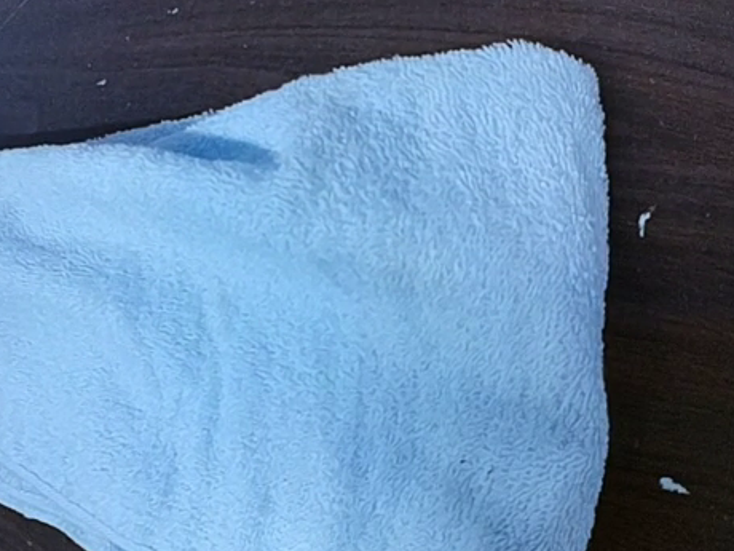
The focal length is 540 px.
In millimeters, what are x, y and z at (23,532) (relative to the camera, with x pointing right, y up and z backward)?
(-176, -129, -215)

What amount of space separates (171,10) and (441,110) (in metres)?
0.150

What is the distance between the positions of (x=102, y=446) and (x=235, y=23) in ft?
0.541

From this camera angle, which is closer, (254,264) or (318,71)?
(254,264)

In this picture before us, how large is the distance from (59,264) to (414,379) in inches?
5.38

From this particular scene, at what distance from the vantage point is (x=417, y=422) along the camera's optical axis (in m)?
0.127

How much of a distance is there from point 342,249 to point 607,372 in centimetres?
7.4

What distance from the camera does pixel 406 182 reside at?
4.88 inches

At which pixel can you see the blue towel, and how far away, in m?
(272, 348), 0.146 m

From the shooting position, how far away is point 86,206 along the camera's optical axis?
167 mm

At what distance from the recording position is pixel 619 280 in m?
0.129

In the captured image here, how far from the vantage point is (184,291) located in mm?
158

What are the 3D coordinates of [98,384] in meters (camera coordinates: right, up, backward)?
(-0.096, -0.038, -0.174)

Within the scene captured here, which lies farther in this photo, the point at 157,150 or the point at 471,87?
the point at 157,150

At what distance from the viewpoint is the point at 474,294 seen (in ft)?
0.393

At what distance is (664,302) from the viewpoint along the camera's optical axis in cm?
12.4

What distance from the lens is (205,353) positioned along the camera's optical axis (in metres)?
0.156

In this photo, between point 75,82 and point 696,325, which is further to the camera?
point 75,82
